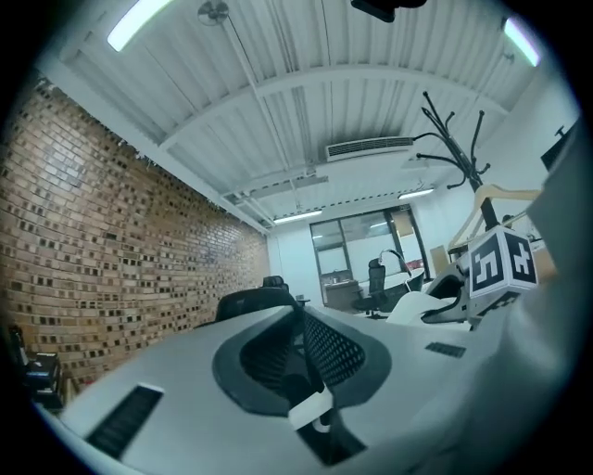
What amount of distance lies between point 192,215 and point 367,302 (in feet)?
15.002

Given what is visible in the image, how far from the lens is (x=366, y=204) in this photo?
6.116m

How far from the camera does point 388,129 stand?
2.567 m

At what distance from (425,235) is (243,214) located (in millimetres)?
7884

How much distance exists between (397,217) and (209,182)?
785.6 centimetres

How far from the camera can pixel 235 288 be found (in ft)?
11.595

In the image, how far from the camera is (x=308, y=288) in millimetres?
5880

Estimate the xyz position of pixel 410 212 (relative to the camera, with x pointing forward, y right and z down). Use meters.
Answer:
(6.082, 5.625, -1.104)

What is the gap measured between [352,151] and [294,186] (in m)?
1.785

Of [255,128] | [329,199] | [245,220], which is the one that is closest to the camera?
[255,128]

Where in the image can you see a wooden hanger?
(505, 194)

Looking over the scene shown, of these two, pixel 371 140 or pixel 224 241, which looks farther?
pixel 224 241

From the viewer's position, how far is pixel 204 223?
2831 mm

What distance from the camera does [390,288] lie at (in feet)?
12.215

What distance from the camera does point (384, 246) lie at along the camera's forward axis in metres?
6.077

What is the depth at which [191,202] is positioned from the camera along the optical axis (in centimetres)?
251.2

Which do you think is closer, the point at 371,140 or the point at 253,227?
the point at 371,140

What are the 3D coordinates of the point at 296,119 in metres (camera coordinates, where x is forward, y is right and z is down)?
(2.266, -0.071, -2.200)
